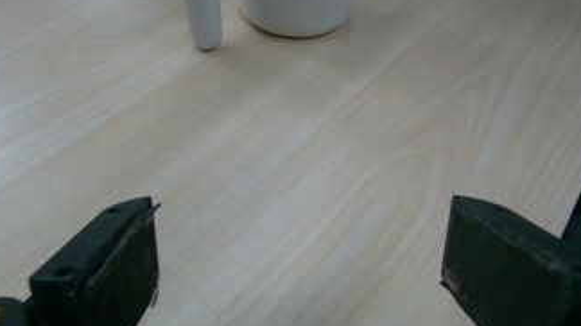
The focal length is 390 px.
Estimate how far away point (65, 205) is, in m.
0.159
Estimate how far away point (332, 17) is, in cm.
23.0
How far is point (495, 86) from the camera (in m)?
0.213
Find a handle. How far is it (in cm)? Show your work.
Pixel: (205, 33)
Endpoints: (189, 13), (220, 10)
Size in the image = √((220 − 189)² + (13 − 10)²) = 31 px
Real size ≈ 1.6 cm
Distance = focal length × real size / size in the image = 390 × 1.6 / 31 = 20.1 cm
